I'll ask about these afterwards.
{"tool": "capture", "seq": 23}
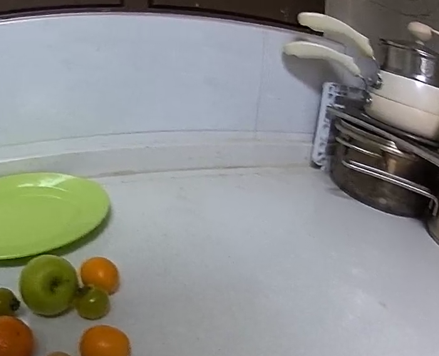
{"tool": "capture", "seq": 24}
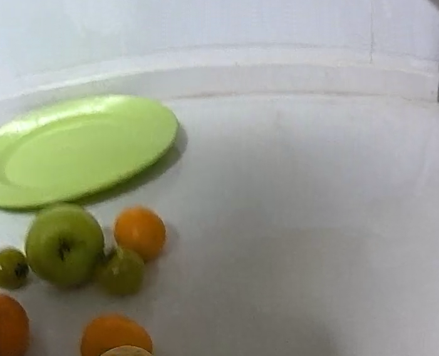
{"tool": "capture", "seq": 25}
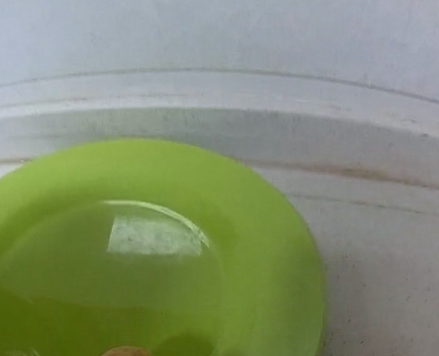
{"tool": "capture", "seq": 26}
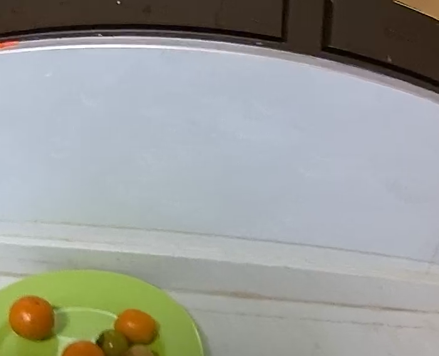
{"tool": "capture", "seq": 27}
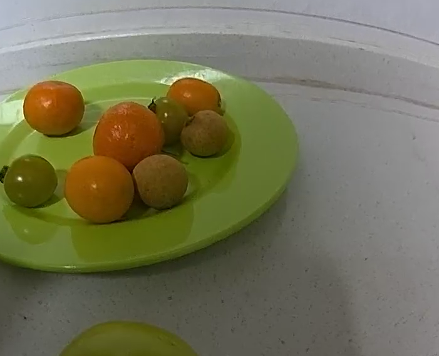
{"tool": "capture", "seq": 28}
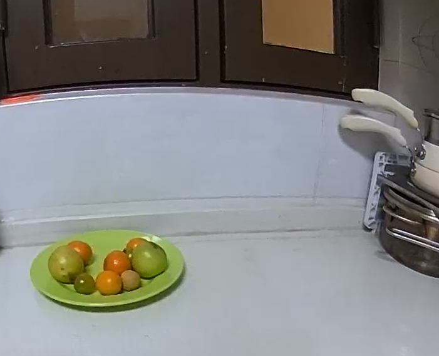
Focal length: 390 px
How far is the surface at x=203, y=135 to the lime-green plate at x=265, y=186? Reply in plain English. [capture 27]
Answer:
Going straight from the surface at x=203, y=135 to the lime-green plate at x=265, y=186 covers 1.9 inches.
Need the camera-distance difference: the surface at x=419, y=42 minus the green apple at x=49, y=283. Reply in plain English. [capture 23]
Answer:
Behind the green apple at x=49, y=283, at a greater camera distance, sits the surface at x=419, y=42, by 11.6 inches.
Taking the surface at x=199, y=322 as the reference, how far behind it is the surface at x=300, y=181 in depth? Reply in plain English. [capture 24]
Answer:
Taking the surface at x=199, y=322 as the reference, the surface at x=300, y=181 is farther away by 4.8 inches.
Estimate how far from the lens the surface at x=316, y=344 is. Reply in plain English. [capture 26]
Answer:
The camera sees the surface at x=316, y=344 at a depth of 13.8 inches.
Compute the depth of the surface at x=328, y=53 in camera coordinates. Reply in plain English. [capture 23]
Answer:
The distance between the camera and the surface at x=328, y=53 comes out to 23.7 inches.
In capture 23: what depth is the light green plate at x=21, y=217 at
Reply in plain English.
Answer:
The light green plate at x=21, y=217 has a depth from the camera of 16.5 inches.
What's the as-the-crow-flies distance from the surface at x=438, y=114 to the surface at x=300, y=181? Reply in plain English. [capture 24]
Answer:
As the crow flies, the surface at x=438, y=114 to the surface at x=300, y=181 is 12.6 inches.
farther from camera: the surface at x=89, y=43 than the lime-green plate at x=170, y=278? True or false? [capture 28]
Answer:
True
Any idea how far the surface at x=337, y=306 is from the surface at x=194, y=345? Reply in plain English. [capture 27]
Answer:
Straight-line distance, the surface at x=337, y=306 to the surface at x=194, y=345: 2.7 inches.
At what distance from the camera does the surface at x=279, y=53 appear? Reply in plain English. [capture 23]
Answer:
The z-distance from the camera to the surface at x=279, y=53 is 25.3 inches.
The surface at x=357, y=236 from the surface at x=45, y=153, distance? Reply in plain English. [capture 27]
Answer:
The surface at x=357, y=236 and the surface at x=45, y=153 are 7.6 inches apart.
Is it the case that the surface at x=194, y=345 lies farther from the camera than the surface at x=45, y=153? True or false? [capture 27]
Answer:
False
